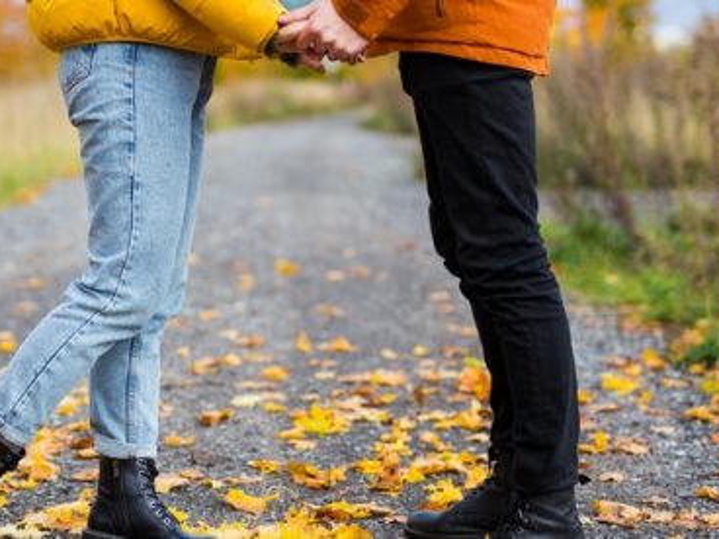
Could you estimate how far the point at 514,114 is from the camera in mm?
2620

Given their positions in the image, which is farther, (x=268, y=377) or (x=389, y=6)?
(x=268, y=377)

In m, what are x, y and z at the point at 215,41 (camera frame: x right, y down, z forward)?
(-0.29, -0.46, 2.63)

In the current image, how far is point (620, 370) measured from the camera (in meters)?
5.15

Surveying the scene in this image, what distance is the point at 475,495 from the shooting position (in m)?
3.02

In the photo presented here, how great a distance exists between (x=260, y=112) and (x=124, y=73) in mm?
29281

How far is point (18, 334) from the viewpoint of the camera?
19.1ft

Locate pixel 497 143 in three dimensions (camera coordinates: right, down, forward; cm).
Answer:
(27, -25, 260)

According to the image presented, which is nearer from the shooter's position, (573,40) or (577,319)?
(577,319)

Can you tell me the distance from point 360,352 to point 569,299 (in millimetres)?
1550

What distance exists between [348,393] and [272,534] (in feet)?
5.64

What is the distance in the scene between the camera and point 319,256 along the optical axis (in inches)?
320

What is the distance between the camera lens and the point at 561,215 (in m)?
7.94

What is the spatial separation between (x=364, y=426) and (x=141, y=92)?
1949mm

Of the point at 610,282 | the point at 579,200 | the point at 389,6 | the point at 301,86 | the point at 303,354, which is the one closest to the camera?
the point at 389,6

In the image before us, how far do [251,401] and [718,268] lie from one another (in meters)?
2.48

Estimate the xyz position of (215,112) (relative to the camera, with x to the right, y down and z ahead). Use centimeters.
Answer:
(-308, -337, 2791)

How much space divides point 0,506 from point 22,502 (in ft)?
0.23

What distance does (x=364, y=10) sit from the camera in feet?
8.15

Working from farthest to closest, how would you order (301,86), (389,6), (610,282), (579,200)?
(301,86) → (579,200) → (610,282) → (389,6)

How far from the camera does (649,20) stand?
39.5 feet

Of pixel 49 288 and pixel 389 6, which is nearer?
pixel 389 6

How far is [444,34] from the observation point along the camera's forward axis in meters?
2.55
